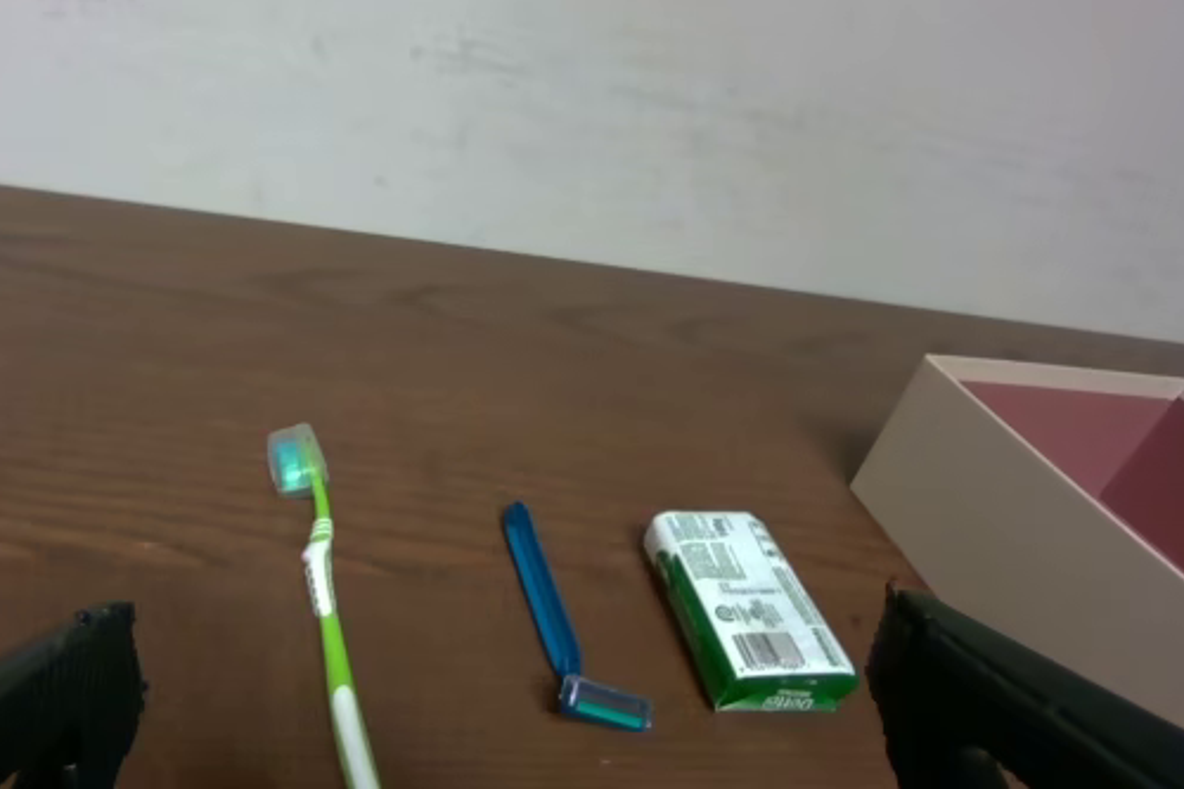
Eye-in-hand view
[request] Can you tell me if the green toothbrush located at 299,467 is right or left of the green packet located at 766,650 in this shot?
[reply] Left.
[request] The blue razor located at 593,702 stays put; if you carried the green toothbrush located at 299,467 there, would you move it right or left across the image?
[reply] Right.
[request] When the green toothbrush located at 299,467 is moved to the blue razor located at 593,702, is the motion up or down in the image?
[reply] Down.
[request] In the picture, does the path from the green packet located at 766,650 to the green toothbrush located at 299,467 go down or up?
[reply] Up.
